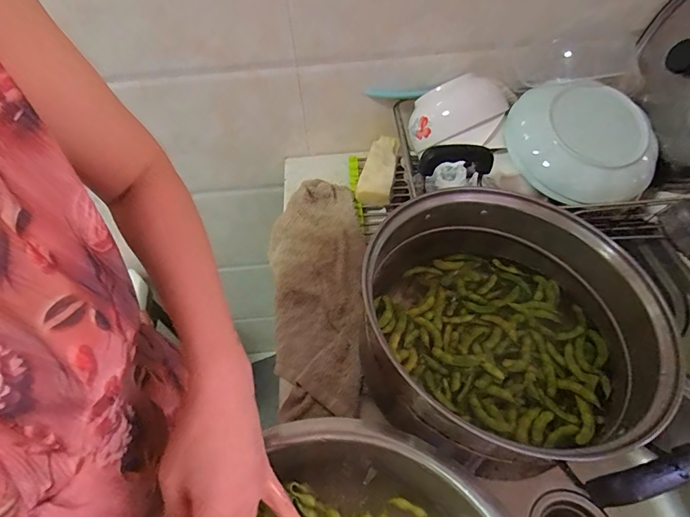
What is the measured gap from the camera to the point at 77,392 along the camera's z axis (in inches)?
9.75

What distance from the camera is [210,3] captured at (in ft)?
1.83

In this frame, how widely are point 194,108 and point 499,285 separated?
0.54 metres

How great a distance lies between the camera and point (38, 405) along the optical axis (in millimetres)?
225

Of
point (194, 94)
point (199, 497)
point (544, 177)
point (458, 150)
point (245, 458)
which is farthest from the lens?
point (194, 94)

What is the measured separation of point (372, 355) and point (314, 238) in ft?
0.86

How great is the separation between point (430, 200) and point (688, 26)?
0.60 metres

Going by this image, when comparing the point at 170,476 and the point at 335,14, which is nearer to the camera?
the point at 170,476

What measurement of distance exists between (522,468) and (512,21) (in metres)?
0.57

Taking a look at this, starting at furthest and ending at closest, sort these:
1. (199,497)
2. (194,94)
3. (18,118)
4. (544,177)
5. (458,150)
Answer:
(194,94)
(544,177)
(458,150)
(199,497)
(18,118)

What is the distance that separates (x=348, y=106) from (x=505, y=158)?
0.855 ft

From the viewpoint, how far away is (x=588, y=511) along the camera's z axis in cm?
53.7

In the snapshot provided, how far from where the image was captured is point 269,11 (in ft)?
1.86

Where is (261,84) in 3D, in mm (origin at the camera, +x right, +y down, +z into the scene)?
(-128, -268, 644)

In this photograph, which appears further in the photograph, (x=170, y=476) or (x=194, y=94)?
(x=194, y=94)

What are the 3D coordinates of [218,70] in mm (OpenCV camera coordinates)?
(-190, -282, 629)

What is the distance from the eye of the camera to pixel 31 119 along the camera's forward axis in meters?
0.21

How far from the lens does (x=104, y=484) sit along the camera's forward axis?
31.4cm

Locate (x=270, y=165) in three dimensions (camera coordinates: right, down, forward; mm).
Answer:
(-136, -170, 766)

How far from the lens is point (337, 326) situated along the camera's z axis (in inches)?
21.28

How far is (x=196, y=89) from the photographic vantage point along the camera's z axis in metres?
0.65

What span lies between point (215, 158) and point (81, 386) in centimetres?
54.4
